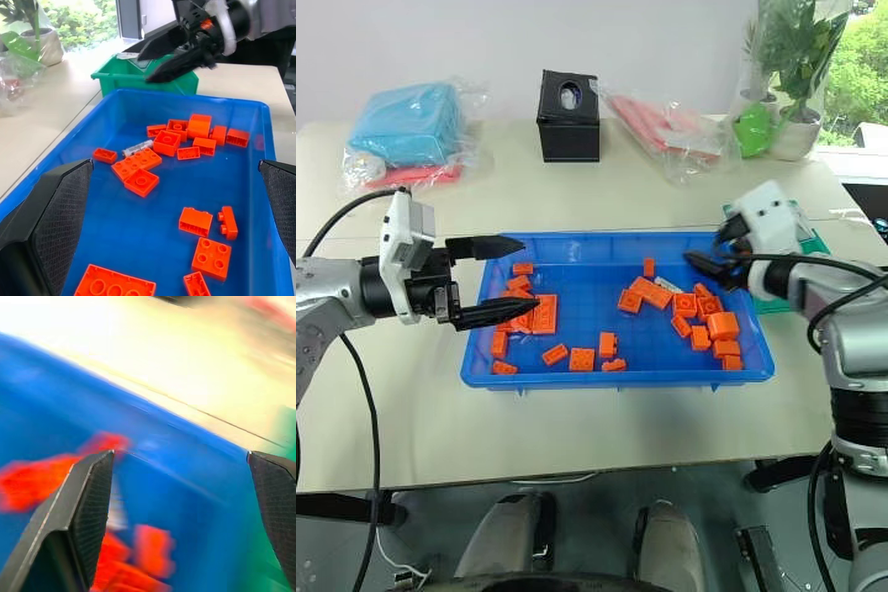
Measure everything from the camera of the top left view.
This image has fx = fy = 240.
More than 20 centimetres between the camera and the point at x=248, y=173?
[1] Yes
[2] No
[1] Yes
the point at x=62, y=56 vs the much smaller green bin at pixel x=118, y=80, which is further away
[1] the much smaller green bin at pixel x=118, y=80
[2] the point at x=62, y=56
[2] the point at x=62, y=56
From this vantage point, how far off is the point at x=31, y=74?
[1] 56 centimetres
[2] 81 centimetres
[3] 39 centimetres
[1] 56 centimetres
